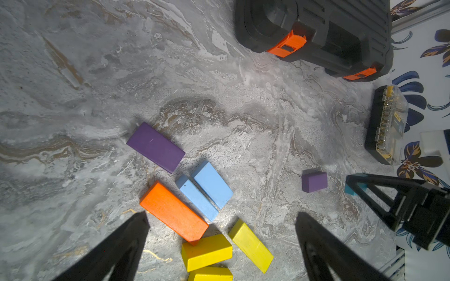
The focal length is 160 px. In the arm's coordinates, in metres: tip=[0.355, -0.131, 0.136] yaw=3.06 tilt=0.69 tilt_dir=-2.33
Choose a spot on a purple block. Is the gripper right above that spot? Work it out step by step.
Purple block: pixel (147, 142)
Spot straight below the gripper: (182, 184)
Error right in the image ≈ -0.036 m
Error up in the image ≈ 0.046 m
Image right, in the arm's axes = (cos(yaw), sin(yaw)) = (cos(3.06), sin(3.06)) = (-0.997, 0.082)
Image up, in the arm's axes = (-sin(yaw), cos(yaw)) = (-0.082, -0.997)
Move = error right · image right + error up · image up = -0.036 · (-0.997, 0.082) + 0.046 · (-0.082, -0.997) = (0.032, -0.049) m
Target = tip + move = (0.355, -0.131) + (0.032, -0.049) = (0.387, -0.180) m
Distance to move = √(0.032² + (-0.049)²) = 0.059 m
Lined up (within 0.02 m)? 0.059 ≥ 0.02, so no
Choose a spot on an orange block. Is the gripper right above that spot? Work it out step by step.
Orange block: pixel (160, 202)
Spot straight below the gripper: (182, 184)
Error right in the image ≈ -0.022 m
Error up in the image ≈ -0.020 m
Image right, in the arm's axes = (cos(yaw), sin(yaw)) = (cos(3.06), sin(3.06)) = (-0.997, 0.082)
Image up, in the arm's axes = (-sin(yaw), cos(yaw)) = (-0.082, -0.997)
Move = error right · image right + error up · image up = -0.022 · (-0.997, 0.082) + (-0.020) · (-0.082, -0.997) = (0.024, 0.018) m
Target = tip + move = (0.355, -0.131) + (0.024, 0.018) = (0.379, -0.113) m
Distance to move = √(0.024² + 0.018²) = 0.030 m
Lined up (within 0.02 m)? 0.030 ≥ 0.02, so no
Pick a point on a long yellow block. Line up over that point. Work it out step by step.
Long yellow block: pixel (242, 236)
Spot straight below the gripper: (182, 184)
Error right in the image ≈ 0.093 m
Error up in the image ≈ -0.086 m
Image right, in the arm's axes = (cos(yaw), sin(yaw)) = (cos(3.06), sin(3.06)) = (-0.997, 0.082)
Image up, in the arm's axes = (-sin(yaw), cos(yaw)) = (-0.082, -0.997)
Move = error right · image right + error up · image up = 0.093 · (-0.997, 0.082) + (-0.086) · (-0.082, -0.997) = (-0.086, 0.093) m
Target = tip + move = (0.355, -0.131) + (-0.086, 0.093) = (0.269, -0.038) m
Distance to move = √((-0.086)² + 0.093²) = 0.127 m
Lined up to begin with (within 0.02 m)? 0.127 ≥ 0.02, so no
